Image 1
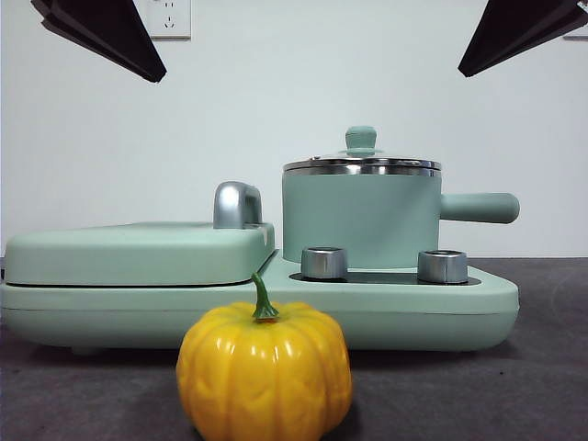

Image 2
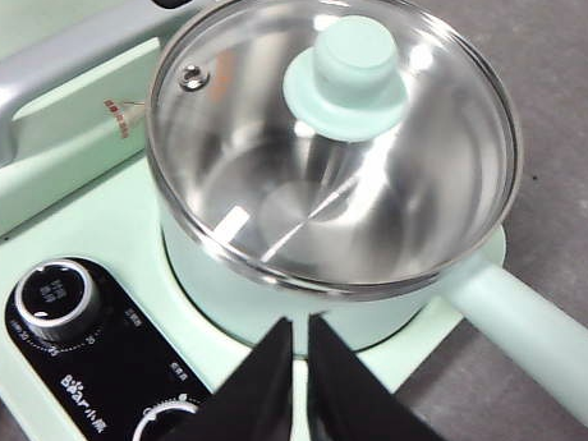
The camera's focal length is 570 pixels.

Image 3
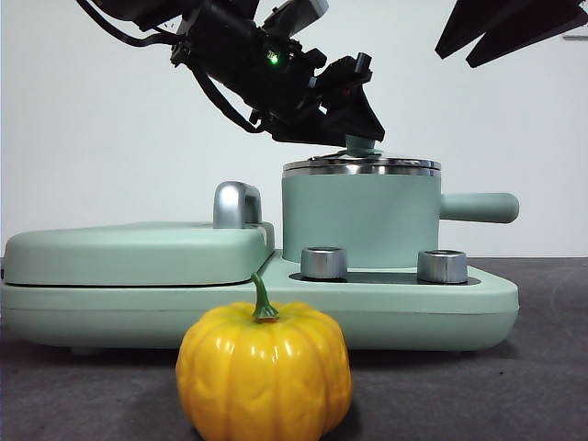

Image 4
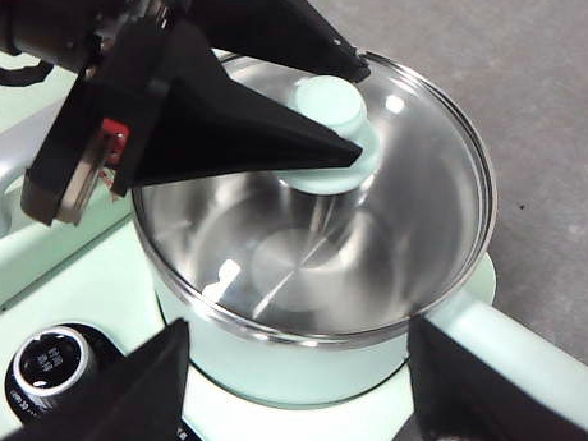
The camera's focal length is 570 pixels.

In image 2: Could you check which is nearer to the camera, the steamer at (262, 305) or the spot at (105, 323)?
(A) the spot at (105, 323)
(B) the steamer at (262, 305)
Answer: B
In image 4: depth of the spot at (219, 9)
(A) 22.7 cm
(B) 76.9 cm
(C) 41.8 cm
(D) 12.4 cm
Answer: A
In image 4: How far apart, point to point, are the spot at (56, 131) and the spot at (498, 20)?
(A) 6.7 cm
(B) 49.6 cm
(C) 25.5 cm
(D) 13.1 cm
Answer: B
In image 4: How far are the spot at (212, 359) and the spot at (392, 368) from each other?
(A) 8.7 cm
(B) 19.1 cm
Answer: A
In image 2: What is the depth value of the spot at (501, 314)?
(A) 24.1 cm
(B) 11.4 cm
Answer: A
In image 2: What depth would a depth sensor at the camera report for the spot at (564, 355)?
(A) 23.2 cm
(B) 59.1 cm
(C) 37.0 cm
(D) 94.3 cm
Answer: A
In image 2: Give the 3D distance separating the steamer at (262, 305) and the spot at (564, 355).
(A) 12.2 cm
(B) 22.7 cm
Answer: A
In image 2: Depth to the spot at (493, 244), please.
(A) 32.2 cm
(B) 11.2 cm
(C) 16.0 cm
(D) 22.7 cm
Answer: A
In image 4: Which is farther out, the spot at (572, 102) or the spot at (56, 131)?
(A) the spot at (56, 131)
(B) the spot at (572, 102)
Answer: B
